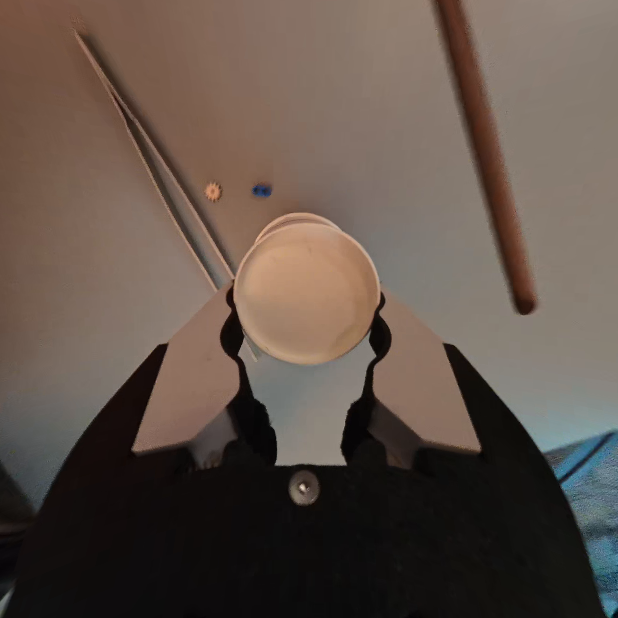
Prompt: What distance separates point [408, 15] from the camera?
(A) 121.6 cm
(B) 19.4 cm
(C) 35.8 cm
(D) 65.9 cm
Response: (B) 19.4 cm

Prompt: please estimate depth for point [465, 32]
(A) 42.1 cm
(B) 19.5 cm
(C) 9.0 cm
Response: (B) 19.5 cm

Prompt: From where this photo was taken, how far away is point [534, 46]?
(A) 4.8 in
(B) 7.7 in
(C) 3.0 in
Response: (B) 7.7 in

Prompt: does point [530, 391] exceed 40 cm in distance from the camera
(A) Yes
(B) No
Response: (B) No

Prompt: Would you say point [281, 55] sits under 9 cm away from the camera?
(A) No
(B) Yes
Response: (A) No

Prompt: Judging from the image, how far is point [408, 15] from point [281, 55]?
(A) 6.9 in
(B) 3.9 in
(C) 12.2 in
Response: (B) 3.9 in

